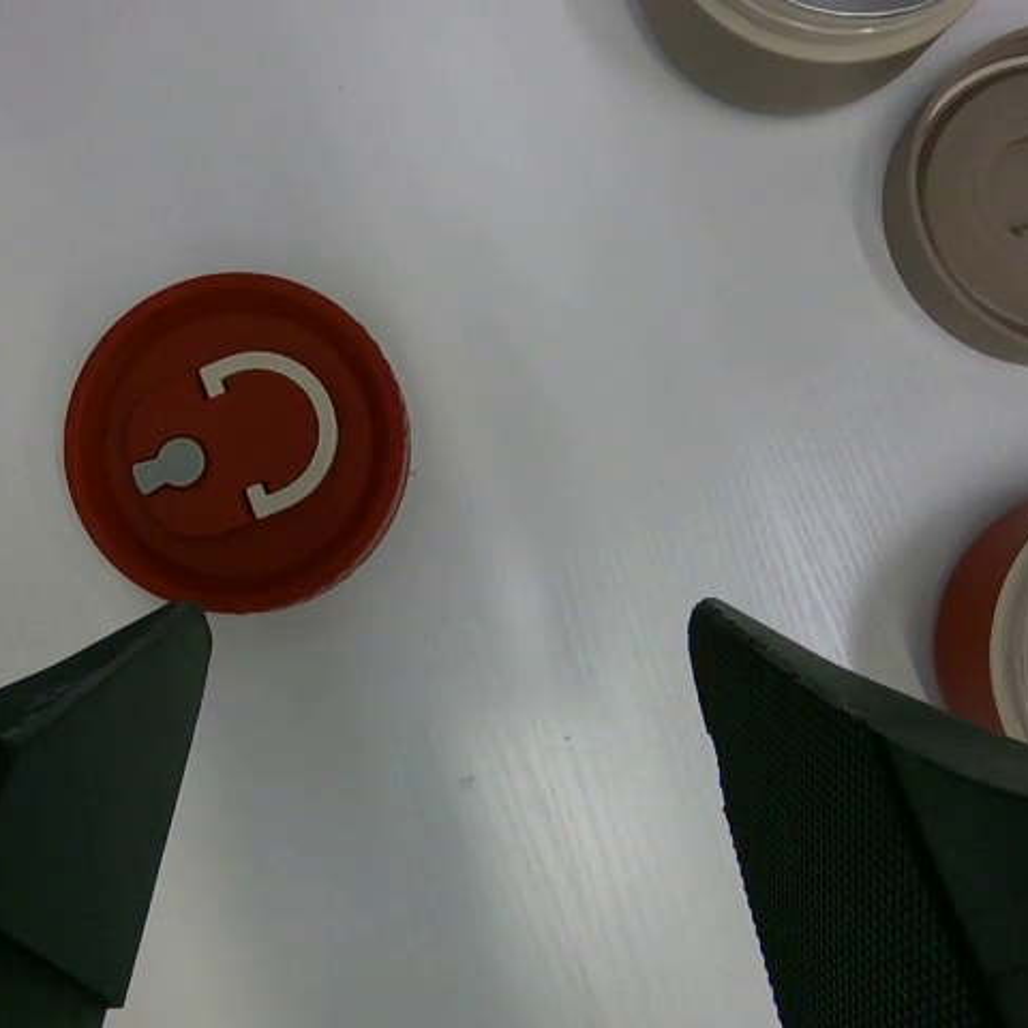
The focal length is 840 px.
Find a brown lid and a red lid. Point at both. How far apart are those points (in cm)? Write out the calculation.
Brown lid: pixel (996, 183), depth ~ 29.1 cm
Red lid: pixel (236, 448), depth ~ 27.7 cm
Offset across the image ~ 28.0 cm
Depth offset = 29.1 - 27.7 = 1.4 cm
Total distance = sqrt(offset across the image**2 + depth offset**2) = sqrt(28.0**2 + 1.4**2) = 28.0 cm
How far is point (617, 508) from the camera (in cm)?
28.9
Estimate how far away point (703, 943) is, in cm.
27.7
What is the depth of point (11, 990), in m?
0.087
